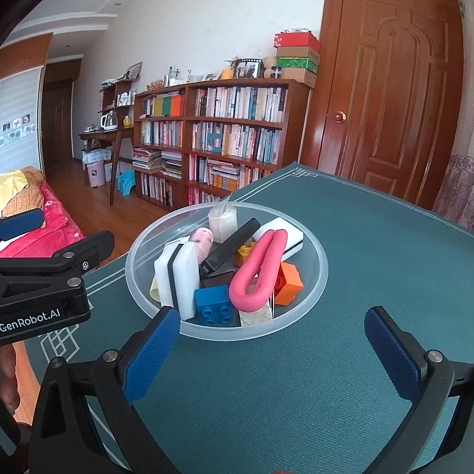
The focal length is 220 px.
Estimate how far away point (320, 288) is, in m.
0.208
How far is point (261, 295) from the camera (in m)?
0.175
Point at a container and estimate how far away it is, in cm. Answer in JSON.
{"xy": [96, 177], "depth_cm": 212.0}
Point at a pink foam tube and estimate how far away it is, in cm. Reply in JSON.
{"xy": [265, 257], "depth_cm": 20.7}
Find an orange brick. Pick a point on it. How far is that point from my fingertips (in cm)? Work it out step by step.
Where the fingertips would meet: at (272, 305), depth ≈ 12.9 cm
Orange brick: at (289, 283), depth ≈ 20.6 cm
Forward = object depth - fingertip depth = 20.6 - 12.9 = 7.7 cm
Right of the fingertips ≈ 1.7 cm
Down from the fingertips ≈ 0.1 cm
Total distance = √(forward² + right² + down²) = √(7.7² + 1.7² + 0.1²) = 7.9 cm
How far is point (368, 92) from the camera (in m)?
0.924
